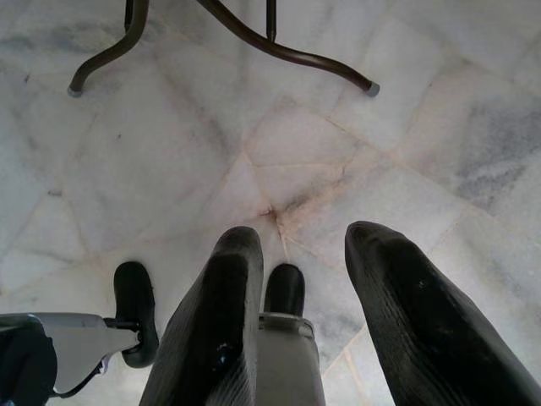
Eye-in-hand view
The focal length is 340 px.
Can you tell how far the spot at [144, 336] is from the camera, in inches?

24.8

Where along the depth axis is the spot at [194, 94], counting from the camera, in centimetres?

72.6

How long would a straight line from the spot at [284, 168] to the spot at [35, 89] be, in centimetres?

60.0

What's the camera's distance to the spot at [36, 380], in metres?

0.340

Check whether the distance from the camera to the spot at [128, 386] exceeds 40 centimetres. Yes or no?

Yes.

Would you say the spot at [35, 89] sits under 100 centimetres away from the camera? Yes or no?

Yes.

